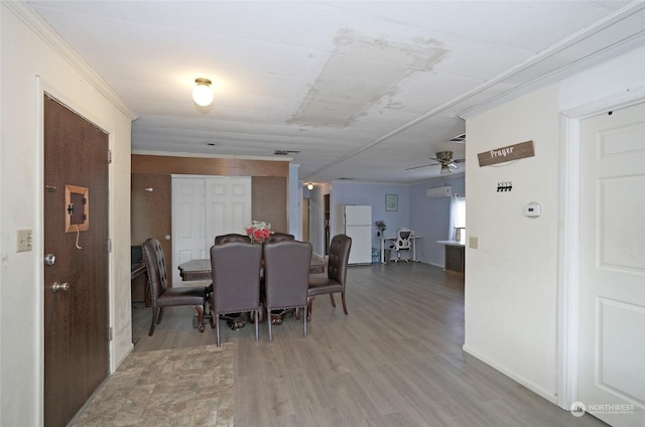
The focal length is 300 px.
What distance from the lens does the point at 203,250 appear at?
5.12 metres

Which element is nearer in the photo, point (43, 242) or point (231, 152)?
point (43, 242)

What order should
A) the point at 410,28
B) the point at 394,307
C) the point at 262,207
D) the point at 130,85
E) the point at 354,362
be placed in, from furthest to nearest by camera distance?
the point at 262,207, the point at 394,307, the point at 354,362, the point at 130,85, the point at 410,28

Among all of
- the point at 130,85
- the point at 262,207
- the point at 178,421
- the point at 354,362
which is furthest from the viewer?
the point at 262,207

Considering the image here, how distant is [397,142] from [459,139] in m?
0.76

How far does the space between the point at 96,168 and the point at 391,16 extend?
7.25ft

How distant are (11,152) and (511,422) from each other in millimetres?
3078

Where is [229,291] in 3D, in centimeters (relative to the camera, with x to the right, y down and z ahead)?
(-94, 79, 306)

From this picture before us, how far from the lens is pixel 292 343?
310cm

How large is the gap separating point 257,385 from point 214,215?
343 centimetres

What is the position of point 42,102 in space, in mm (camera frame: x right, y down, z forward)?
(-1464, -583, 1582)

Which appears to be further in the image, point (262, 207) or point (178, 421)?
point (262, 207)

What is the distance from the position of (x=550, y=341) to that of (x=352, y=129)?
2.65m

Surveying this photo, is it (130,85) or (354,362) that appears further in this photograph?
(354,362)

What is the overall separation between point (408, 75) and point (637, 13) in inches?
44.4

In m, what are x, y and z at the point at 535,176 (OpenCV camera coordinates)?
(1.57, -0.27, 2.23)

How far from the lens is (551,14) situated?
147 cm

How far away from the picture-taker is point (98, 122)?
7.34 ft

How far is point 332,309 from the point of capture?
427cm

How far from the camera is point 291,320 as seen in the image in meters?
3.80

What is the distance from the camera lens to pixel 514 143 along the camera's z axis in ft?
7.81

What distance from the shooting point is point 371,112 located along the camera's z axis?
114 inches

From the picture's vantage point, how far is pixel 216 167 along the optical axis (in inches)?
202
